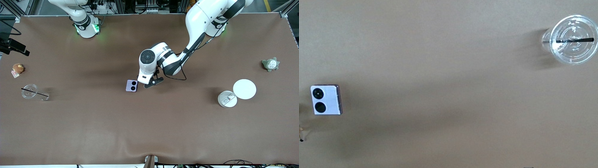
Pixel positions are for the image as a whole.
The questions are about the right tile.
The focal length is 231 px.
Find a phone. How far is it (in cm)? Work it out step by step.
Pixel: (326, 99)
Endpoints: (326, 84), (326, 114)
Size in the image = 114 - 84 = 30 px
Physical size ≈ 8.5 cm
Depth = focal length * physical size / size in the image = 231 * 8.5 / 30 = 65.5 cm
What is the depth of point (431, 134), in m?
0.656
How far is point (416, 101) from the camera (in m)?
0.637
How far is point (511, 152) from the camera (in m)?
0.656
